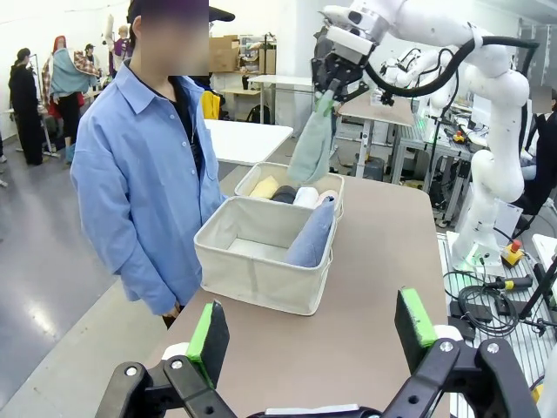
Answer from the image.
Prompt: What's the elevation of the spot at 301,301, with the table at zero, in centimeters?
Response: 4.4 centimeters

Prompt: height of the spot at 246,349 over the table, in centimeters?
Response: 0.0 centimeters

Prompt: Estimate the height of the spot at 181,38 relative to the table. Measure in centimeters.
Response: 53.9 centimeters

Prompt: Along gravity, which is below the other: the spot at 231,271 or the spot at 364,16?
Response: the spot at 231,271

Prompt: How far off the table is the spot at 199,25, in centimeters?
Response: 56.5 centimeters

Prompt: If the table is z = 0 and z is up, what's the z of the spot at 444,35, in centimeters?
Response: 58.8 centimeters

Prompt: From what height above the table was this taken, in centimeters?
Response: 55.6 centimeters

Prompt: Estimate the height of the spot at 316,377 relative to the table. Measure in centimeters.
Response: 0.0 centimeters

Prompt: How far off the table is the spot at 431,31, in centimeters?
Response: 59.0 centimeters

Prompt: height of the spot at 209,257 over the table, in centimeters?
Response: 10.7 centimeters

